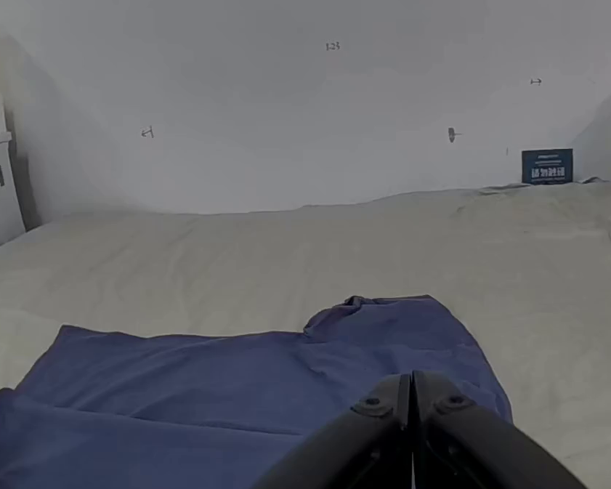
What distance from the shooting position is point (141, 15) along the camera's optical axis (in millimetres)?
1190

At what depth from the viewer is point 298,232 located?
3.302 feet

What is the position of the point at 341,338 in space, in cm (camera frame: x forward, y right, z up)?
(52.1, 4.3, -11.9)

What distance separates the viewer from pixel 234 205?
1.350 meters

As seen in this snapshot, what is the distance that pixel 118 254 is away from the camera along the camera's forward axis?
0.989 m

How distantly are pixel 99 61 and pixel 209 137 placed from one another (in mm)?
517

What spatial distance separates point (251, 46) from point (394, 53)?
433 mm

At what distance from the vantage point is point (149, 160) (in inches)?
53.51

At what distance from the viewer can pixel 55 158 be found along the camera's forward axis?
4.731ft

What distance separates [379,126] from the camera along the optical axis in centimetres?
117.6

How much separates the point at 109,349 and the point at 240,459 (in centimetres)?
30.5

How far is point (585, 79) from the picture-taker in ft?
3.245

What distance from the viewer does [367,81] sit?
113.6 cm

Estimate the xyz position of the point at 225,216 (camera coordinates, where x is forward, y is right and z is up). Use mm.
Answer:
(1232, -240, 78)

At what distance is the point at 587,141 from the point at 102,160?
1664mm

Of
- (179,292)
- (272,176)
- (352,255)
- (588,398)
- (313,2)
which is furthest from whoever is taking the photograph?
(272,176)

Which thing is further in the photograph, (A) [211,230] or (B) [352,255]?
(A) [211,230]

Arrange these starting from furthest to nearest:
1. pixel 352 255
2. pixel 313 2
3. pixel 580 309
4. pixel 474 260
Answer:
pixel 313 2 → pixel 352 255 → pixel 474 260 → pixel 580 309

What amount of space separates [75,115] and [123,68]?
0.919ft

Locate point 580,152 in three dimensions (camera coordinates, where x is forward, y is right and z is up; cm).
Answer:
(107.4, 85.6, 28.2)

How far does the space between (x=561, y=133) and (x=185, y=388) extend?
1.214 metres

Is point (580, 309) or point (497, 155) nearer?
point (580, 309)

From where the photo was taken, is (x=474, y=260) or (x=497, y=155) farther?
(x=497, y=155)
